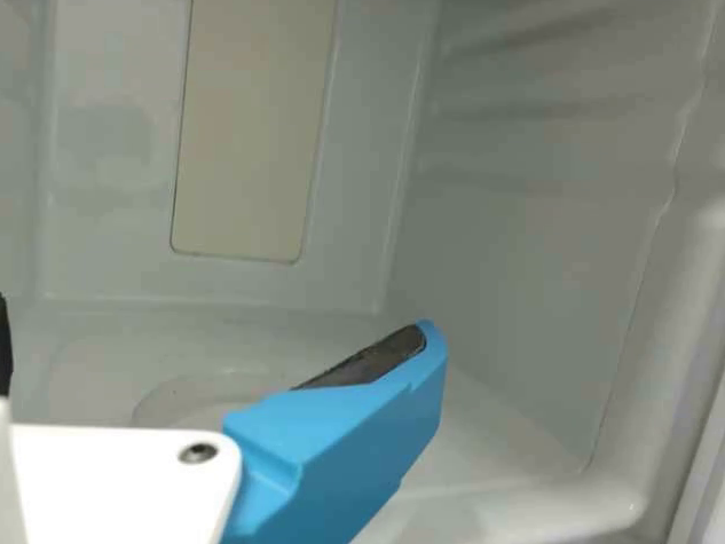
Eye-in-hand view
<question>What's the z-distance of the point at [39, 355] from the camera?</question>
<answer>~11.4 in</answer>
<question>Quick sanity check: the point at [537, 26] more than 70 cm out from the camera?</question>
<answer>No</answer>
